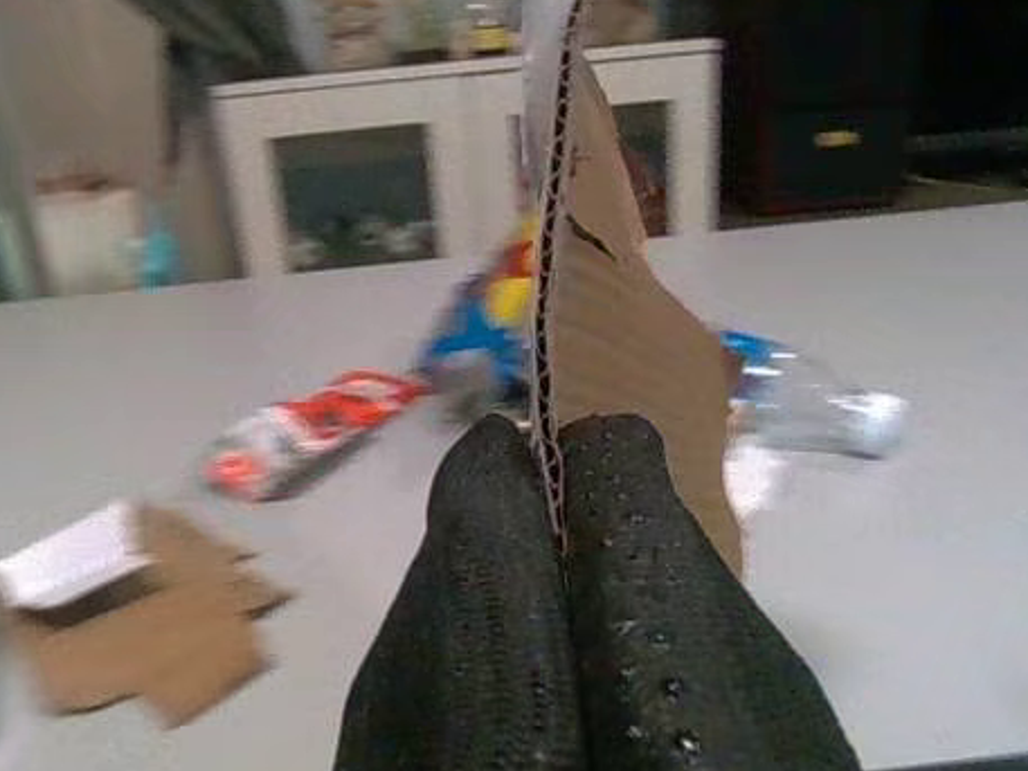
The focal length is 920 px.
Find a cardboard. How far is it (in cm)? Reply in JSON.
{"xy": [165, 632], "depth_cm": 34.1}
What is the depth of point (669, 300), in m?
0.159
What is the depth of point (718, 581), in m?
0.069
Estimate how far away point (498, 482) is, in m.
0.082
